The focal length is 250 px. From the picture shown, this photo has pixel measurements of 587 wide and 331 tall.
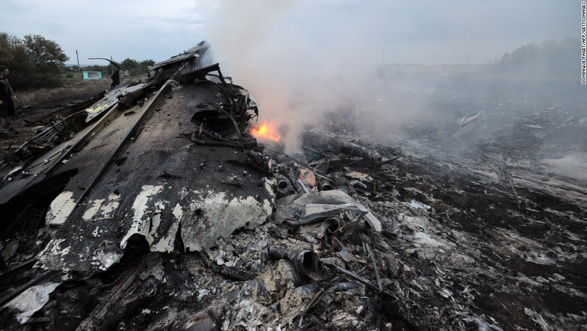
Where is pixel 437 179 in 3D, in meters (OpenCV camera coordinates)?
(3.89, 0.38, 6.84)

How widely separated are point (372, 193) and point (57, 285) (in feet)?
18.1

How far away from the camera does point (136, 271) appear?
2.72 m

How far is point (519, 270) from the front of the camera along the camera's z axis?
12.0 feet

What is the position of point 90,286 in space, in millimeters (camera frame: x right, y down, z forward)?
(-2012, 1198, 2516)

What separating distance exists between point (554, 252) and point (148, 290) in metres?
5.85

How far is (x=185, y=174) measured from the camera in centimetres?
343

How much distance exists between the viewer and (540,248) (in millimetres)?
4145

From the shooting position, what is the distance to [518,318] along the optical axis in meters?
2.89

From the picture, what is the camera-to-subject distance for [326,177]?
618cm

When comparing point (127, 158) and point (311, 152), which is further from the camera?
point (311, 152)

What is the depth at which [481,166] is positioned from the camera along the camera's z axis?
7715mm

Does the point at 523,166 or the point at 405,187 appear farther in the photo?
the point at 523,166

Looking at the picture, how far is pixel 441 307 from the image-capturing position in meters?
2.95

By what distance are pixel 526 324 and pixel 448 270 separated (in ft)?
3.04

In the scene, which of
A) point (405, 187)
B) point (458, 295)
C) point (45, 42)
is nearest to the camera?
point (458, 295)

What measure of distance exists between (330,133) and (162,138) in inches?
326

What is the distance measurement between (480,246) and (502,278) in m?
0.79

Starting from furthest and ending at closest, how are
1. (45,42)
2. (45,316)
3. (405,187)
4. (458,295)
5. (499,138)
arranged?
1. (45,42)
2. (499,138)
3. (405,187)
4. (458,295)
5. (45,316)

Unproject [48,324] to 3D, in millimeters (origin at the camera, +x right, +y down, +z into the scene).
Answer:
(-2168, 1406, 2240)

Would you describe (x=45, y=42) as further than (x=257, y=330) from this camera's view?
Yes

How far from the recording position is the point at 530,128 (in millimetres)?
11305

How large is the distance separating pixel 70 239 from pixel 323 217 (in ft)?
9.73
